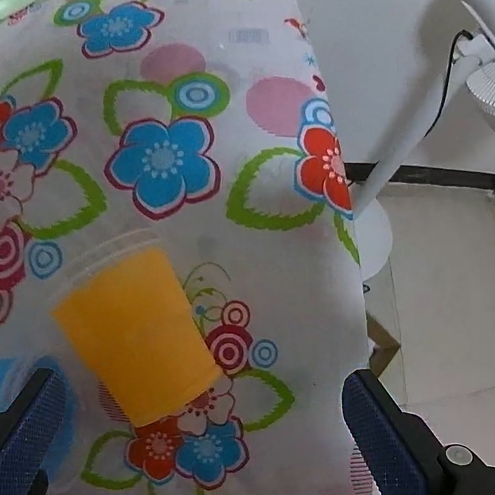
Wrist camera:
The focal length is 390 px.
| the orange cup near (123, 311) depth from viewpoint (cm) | 17.0 |
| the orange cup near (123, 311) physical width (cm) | 5.9 |
